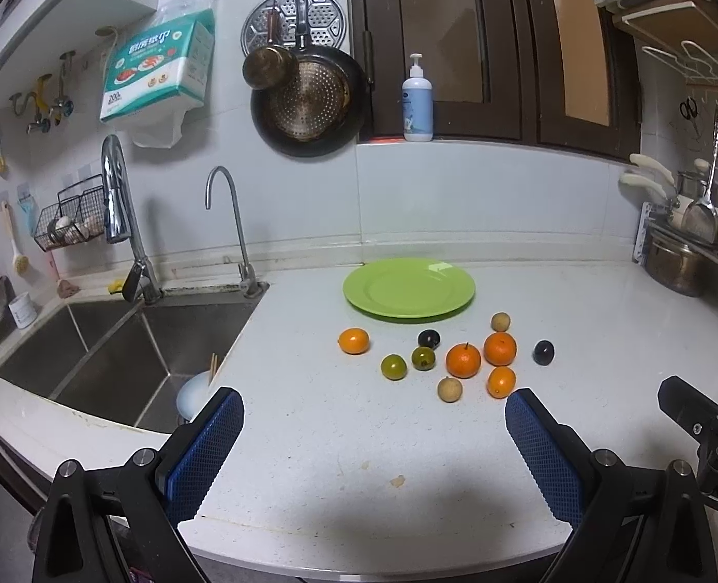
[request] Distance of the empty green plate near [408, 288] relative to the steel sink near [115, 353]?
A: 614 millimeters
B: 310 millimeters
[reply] A: 614 millimeters
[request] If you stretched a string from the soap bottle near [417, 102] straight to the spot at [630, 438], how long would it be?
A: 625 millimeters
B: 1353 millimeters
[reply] A: 625 millimeters
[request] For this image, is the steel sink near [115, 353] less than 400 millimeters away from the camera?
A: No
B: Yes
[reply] A: No
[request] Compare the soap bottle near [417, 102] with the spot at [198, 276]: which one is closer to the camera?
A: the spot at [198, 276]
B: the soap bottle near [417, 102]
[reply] B: the soap bottle near [417, 102]
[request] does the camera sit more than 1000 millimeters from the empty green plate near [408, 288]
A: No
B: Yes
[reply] A: No
